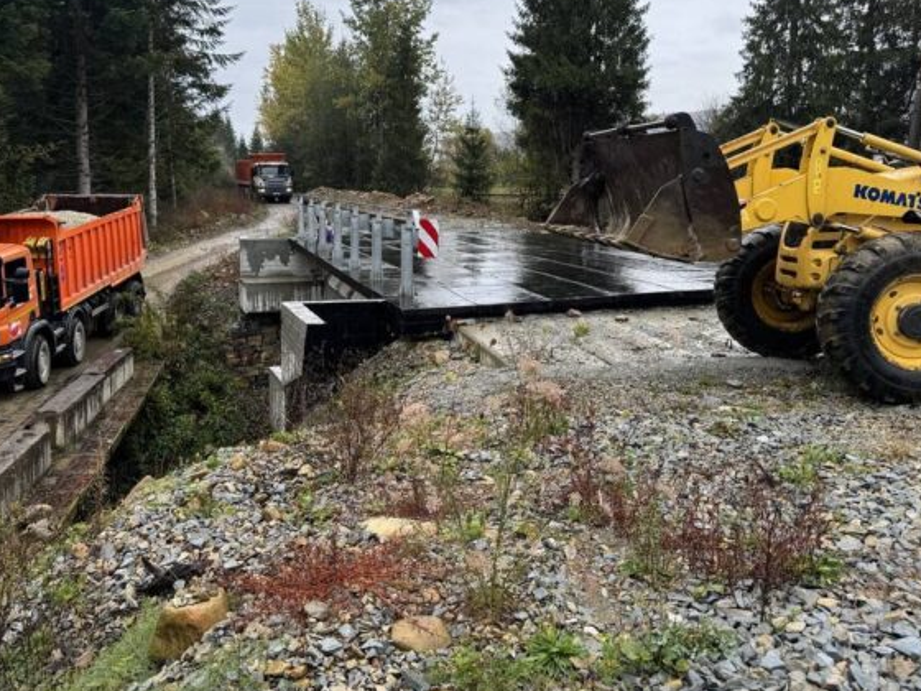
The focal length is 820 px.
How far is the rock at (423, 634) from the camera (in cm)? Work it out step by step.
Endpoints: (390, 635), (449, 636)
Real span ≈ 24.8 cm
Span in pixels = √((449 − 390)² + (636 − 635)²) = 59 px
Depth = focal length × real span ÷ span in pixels = 820 × 24.8 ÷ 59 = 344.7 cm
